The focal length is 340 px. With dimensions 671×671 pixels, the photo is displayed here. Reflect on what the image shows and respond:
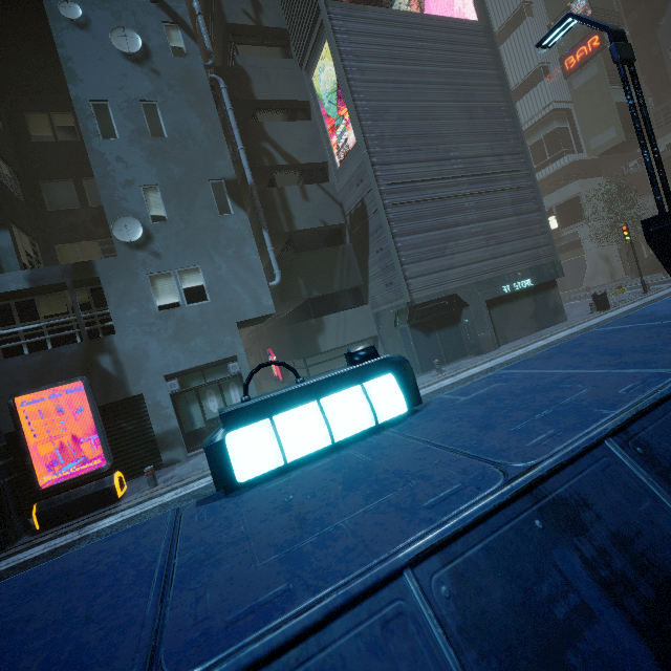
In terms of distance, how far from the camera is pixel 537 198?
651 inches

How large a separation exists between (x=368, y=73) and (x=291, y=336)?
1109 centimetres

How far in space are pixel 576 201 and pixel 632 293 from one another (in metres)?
17.2

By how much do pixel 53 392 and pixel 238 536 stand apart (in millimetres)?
11767

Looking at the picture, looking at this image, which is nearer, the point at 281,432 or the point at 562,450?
the point at 562,450

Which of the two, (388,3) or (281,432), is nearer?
(281,432)

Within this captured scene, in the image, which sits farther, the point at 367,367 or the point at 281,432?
the point at 367,367

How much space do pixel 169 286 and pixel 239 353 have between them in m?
3.28

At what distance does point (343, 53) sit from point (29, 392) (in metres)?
15.5

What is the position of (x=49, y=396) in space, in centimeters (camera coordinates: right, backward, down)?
(-841, -988, 181)

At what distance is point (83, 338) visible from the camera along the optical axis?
33.9 ft

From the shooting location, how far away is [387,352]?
609 inches

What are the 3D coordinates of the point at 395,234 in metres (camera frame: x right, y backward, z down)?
(2.37, -13.20, -3.98)

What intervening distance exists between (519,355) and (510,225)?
272 inches

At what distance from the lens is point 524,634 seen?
2.82ft

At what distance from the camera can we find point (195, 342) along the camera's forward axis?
11.5 metres

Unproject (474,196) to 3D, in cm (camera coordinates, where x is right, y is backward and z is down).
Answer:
(620, -1498, -620)

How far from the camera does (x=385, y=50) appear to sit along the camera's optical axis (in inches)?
550

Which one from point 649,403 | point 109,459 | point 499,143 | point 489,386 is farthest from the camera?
point 499,143

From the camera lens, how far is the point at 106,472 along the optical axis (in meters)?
10.3

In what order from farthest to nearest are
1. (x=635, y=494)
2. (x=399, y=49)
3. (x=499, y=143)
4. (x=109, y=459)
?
1. (x=499, y=143)
2. (x=399, y=49)
3. (x=109, y=459)
4. (x=635, y=494)

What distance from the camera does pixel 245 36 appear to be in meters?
15.5

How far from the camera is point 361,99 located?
13266 millimetres
